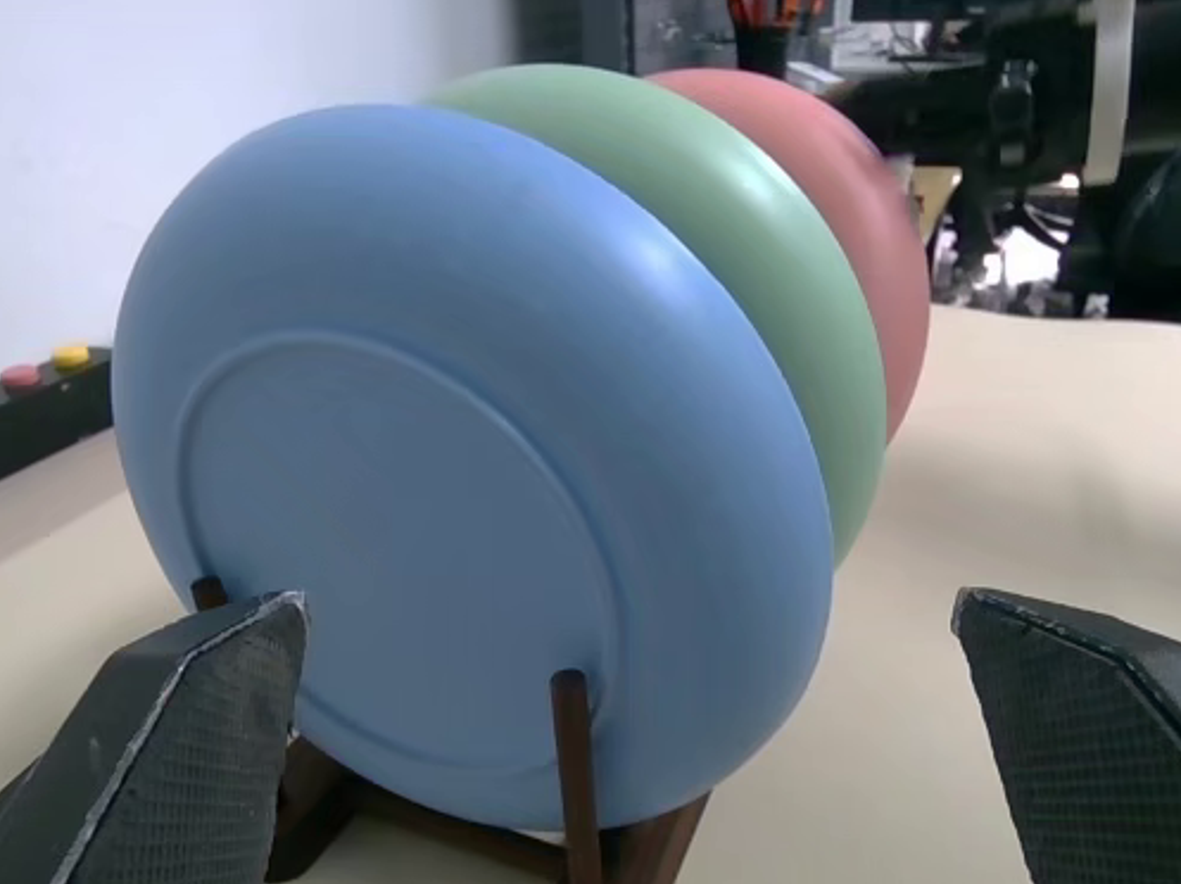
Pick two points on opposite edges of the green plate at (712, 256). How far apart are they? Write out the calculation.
Actual span ≈ 12.9 cm
Edges: (543, 65), (882, 447)
Apparent span = √((882 − 543)² + (447 − 65)²) = 511 px
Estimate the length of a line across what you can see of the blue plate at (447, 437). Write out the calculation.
Actual span ≈ 17.3 cm
Edges: (206, 168), (740, 764)
Apparent span = √((740 − 206)² + (764 − 168)²) = 800 px
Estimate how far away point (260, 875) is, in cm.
8.8
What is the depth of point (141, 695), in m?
0.071
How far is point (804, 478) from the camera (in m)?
0.184
